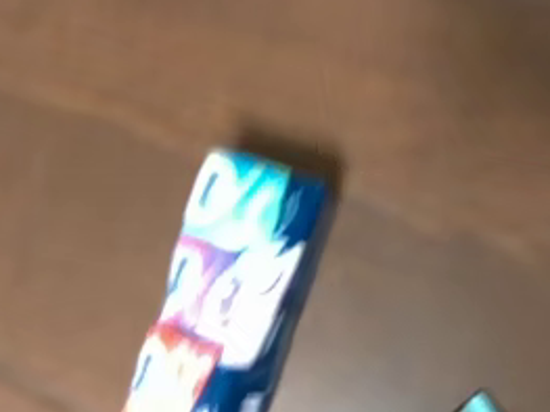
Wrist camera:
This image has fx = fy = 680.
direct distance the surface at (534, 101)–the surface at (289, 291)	193 mm
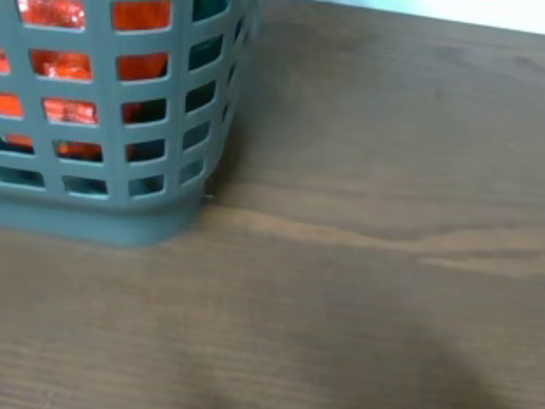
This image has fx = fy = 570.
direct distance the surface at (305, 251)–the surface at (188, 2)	158 mm
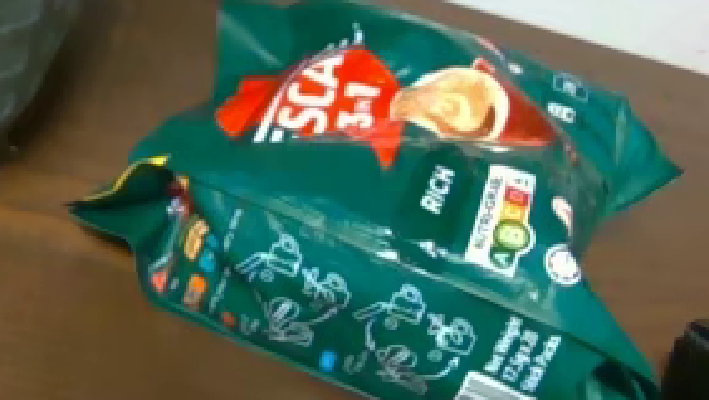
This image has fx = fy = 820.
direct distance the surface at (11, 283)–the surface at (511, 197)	185 mm
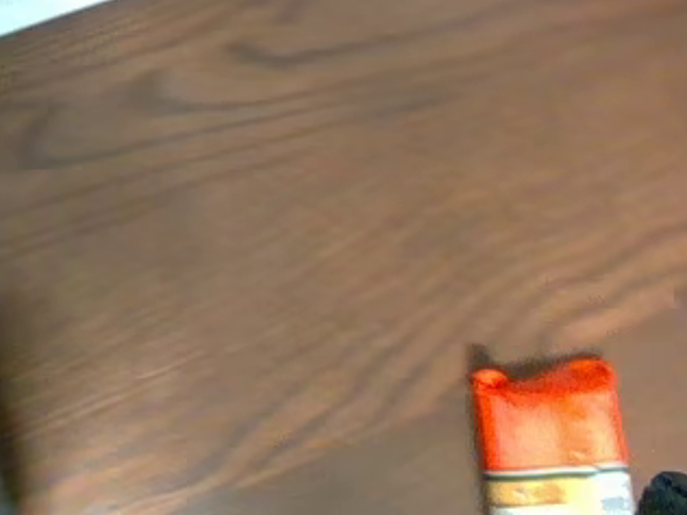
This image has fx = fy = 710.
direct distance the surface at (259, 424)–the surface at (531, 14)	359 mm
